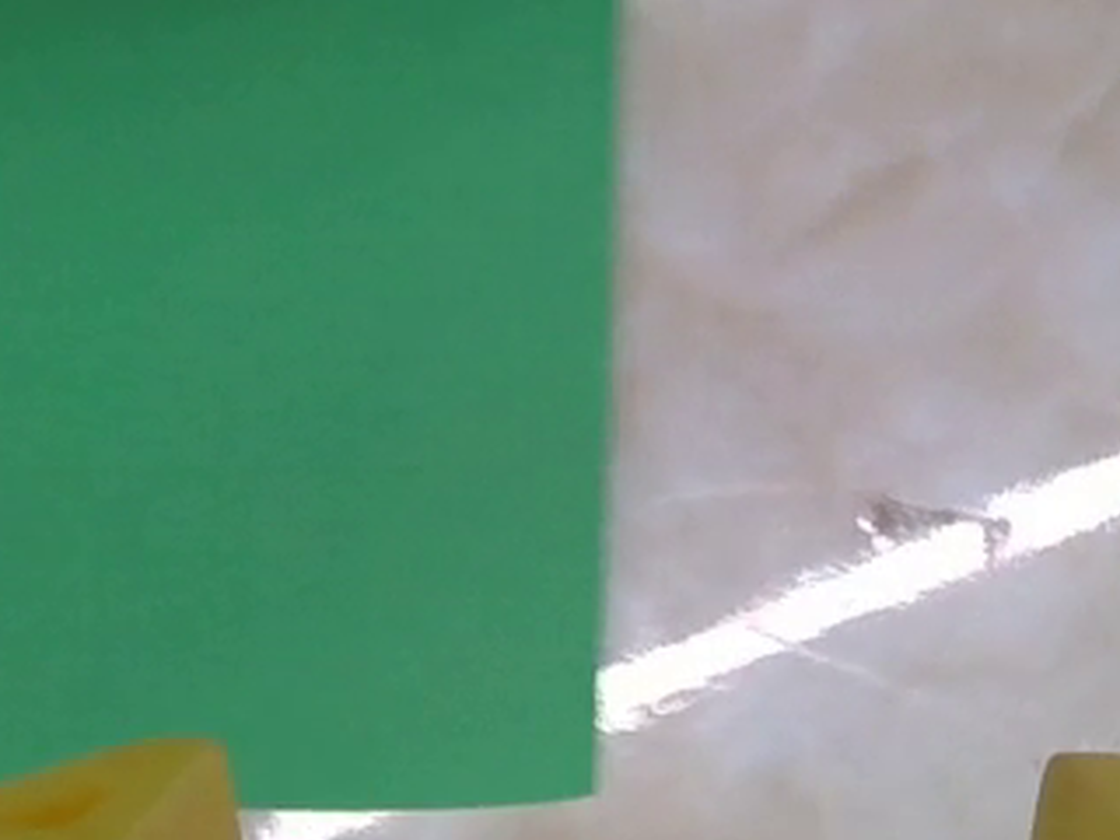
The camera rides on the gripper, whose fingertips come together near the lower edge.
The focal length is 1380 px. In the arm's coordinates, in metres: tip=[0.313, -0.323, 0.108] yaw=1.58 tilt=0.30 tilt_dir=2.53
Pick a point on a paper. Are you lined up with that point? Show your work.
Paper: pixel (232, 127)
Spot straight below the gripper: (509, 411)
Error right in the picture ≈ -0.035 m
Error up in the picture ≈ 0.038 m
Picture right, in the arm's axes = (cos(yaw), sin(yaw)) = (cos(1.58), sin(1.58)) = (-0.009, 1.000)
Picture up, in the arm's axes = (-sin(yaw), cos(yaw)) = (-1.000, -0.009)
Move = error right × picture right + error up × picture up = -0.035 × (-0.009, 1.000) + 0.038 × (-1.000, -0.009) = (-0.038, -0.035) m
Goal = tip + move = (0.313, -0.323) + (-0.038, -0.035) = (0.275, -0.358) m
Distance to move = √((-0.038)² + (-0.035)²) = 0.052 m
Lined up (within 0.02 m)? 0.052 ≥ 0.02, so no
